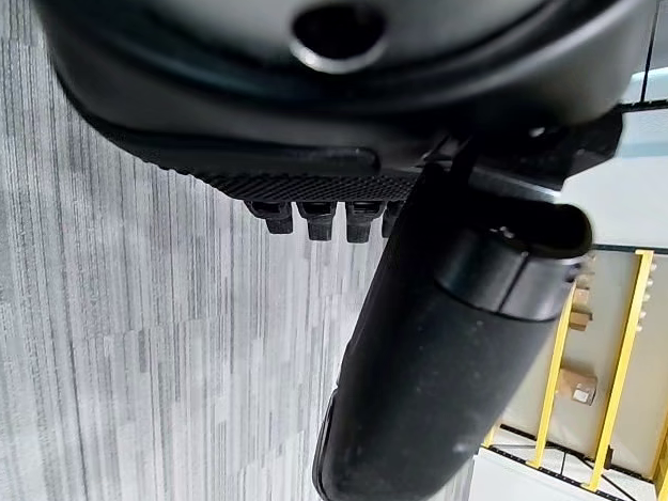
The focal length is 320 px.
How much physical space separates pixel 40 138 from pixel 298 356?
776 mm

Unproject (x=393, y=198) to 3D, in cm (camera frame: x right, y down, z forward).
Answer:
(1.7, -1.5, 9.3)

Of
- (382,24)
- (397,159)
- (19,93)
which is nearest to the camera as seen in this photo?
(382,24)

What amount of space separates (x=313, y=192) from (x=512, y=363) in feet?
0.21

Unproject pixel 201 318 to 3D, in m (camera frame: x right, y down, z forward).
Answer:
(-0.290, 0.152, 0.722)

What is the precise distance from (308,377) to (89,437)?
59.7 centimetres

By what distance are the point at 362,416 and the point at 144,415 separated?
0.75 meters

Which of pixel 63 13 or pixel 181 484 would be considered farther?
pixel 181 484

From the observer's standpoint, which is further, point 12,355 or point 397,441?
point 12,355

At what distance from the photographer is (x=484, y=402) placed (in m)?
0.06

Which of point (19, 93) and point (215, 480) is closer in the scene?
point (19, 93)

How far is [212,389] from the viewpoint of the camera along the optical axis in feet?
2.53

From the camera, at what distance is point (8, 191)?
1.516ft

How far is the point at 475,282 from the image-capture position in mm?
53

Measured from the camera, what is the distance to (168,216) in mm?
631

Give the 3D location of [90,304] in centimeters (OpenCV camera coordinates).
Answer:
(-40.2, 9.1, 55.1)

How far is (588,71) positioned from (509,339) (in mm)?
42

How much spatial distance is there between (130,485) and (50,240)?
0.51 m

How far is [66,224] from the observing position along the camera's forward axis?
51.5 centimetres

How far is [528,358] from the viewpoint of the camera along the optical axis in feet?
0.19

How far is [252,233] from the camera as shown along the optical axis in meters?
0.80

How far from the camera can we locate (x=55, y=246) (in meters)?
0.51

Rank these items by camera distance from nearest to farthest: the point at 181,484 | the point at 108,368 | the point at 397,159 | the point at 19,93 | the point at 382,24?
1. the point at 382,24
2. the point at 397,159
3. the point at 19,93
4. the point at 108,368
5. the point at 181,484
